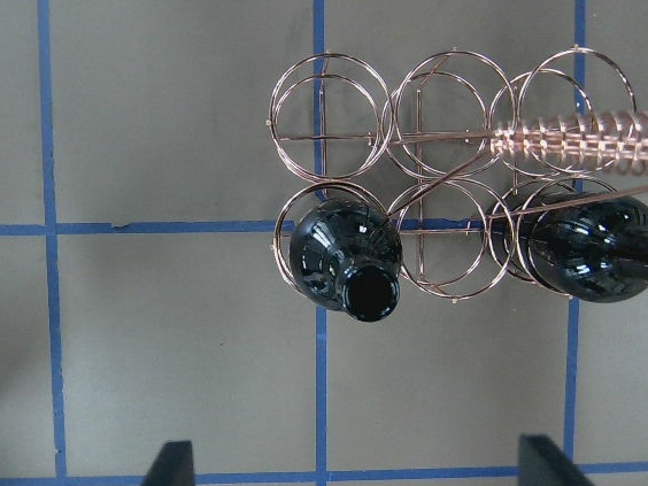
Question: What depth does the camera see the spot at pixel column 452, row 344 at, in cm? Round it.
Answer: about 50 cm

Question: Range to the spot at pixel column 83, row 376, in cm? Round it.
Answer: about 49 cm

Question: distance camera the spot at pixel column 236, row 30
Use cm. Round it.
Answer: about 48 cm

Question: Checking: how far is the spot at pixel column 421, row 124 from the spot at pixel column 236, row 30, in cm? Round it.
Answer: about 19 cm

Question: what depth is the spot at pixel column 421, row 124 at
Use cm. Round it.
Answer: about 49 cm

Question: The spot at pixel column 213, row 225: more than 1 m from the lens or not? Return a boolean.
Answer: false

